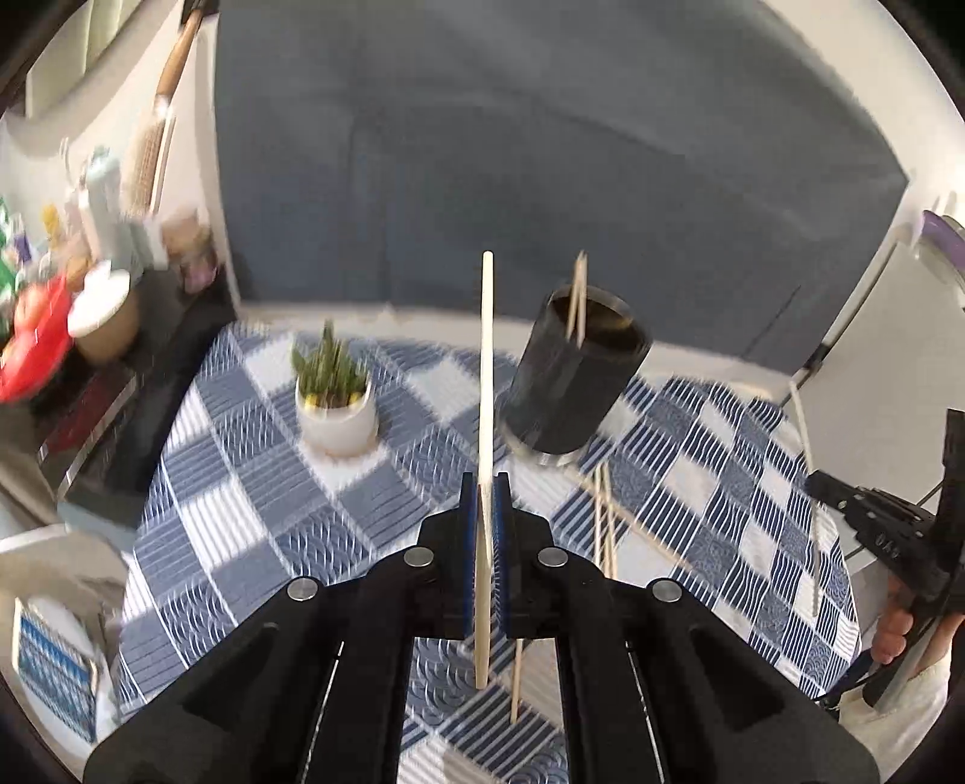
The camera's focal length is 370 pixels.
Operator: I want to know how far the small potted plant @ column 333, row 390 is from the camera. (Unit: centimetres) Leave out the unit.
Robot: 31
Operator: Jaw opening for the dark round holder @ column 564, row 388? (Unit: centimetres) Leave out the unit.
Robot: 10
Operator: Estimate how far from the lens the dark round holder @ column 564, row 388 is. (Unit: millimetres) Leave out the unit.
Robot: 320
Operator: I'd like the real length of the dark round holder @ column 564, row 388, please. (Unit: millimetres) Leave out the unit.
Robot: 190
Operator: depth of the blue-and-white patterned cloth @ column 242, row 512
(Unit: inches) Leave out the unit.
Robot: 11
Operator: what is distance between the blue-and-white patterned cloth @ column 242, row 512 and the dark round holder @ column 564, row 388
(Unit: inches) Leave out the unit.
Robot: 13
